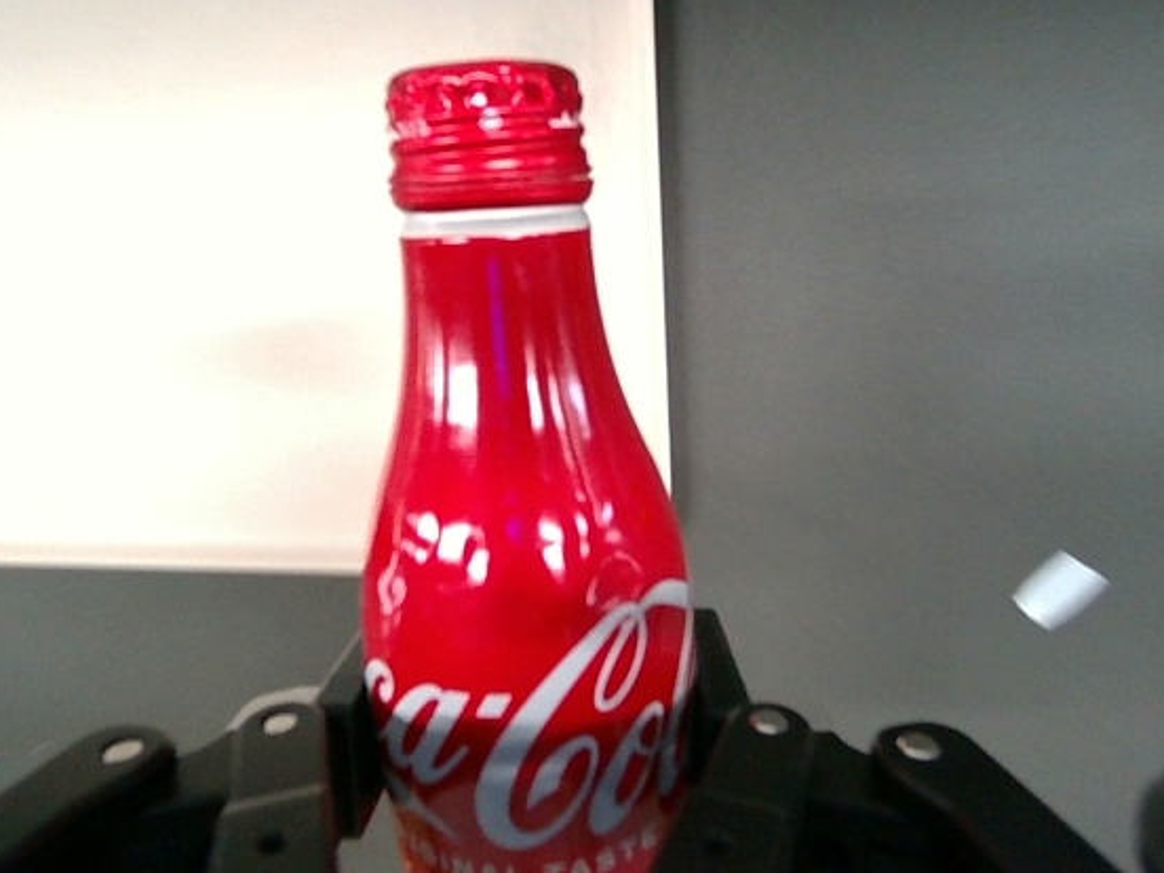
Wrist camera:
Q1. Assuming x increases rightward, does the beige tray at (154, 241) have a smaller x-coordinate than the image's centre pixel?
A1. Yes.

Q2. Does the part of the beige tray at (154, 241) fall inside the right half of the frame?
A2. No.

